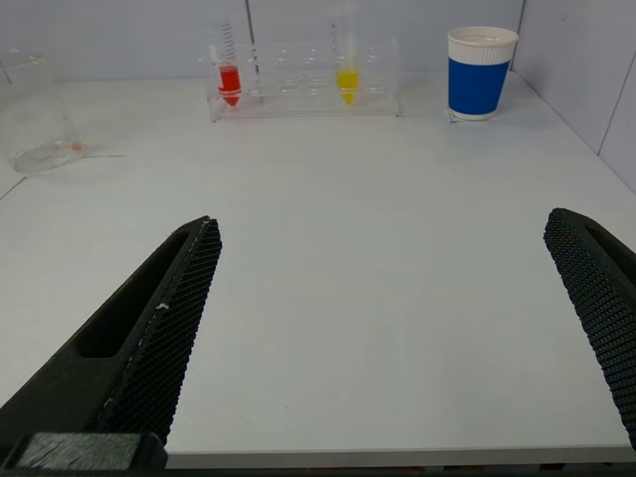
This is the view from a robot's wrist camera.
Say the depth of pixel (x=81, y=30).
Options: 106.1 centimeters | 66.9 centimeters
66.9 centimeters
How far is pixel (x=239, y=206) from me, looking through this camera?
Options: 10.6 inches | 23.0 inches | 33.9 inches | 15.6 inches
15.6 inches
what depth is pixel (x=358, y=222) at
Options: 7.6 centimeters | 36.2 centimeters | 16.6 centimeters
36.2 centimeters
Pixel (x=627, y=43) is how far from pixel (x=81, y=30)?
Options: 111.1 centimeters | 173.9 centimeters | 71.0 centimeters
71.0 centimeters
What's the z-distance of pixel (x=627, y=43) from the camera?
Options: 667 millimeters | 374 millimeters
374 millimeters
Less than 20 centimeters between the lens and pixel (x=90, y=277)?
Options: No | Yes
No
